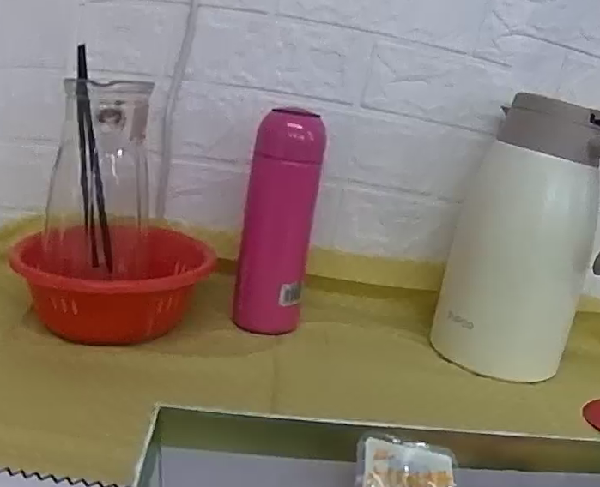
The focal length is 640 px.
I'd like the distance from the camera to the point at x=53, y=315. Answer in cm. Roughly is fine. Leave out the unit. -> 49
I'd like the distance from the camera to the table @ x=1, y=351. Answer in cm. Roughly is fine. Leave out the unit. -> 47
I'd like the distance from the camera to the point at x=29, y=110. Answer in cm. Roughly is fine. Leave out the unit. -> 62
I'd like the distance from the camera to the point at x=34, y=425. Answer in cm. Roughly is fine. Leave out the unit. -> 38
I'd like the distance from the camera to the point at x=344, y=42. Answer in cm. Roughly is fine. Leave out the unit. -> 60
